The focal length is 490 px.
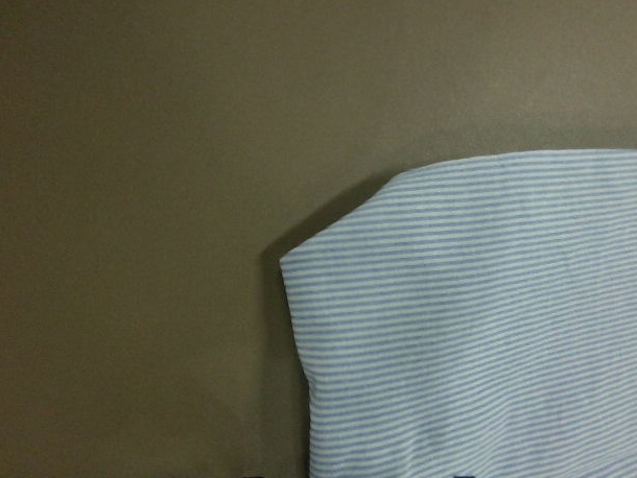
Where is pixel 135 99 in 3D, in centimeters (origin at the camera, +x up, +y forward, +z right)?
(4.1, 14.5, -5.4)

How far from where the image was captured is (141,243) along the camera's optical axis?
5.81 inches

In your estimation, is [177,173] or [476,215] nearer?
[177,173]

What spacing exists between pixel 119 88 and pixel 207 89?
0.025m

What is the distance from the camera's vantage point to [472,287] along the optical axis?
0.563 ft

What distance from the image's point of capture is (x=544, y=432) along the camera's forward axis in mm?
189

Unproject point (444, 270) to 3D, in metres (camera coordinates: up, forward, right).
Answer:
(-0.011, 0.169, 0.044)

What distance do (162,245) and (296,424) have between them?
2.99 inches

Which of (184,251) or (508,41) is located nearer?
(184,251)

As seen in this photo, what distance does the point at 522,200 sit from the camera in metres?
0.179

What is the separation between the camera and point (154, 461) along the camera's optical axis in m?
0.151

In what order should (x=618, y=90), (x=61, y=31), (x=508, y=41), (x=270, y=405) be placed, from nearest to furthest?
(x=61, y=31), (x=270, y=405), (x=508, y=41), (x=618, y=90)

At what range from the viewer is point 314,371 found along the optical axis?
16.0cm

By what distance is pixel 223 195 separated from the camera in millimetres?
155

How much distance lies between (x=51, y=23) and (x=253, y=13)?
5.8 cm

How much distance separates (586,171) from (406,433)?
0.122m

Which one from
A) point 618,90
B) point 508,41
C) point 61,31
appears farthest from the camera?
point 618,90

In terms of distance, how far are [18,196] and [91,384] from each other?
58 mm

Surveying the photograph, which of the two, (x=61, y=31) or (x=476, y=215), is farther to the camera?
(x=476, y=215)

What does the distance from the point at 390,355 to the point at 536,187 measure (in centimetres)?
8.4

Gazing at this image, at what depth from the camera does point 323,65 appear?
165 millimetres

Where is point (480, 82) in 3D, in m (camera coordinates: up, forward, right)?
(0.060, 0.187, 0.063)

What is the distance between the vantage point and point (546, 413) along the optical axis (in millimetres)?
189
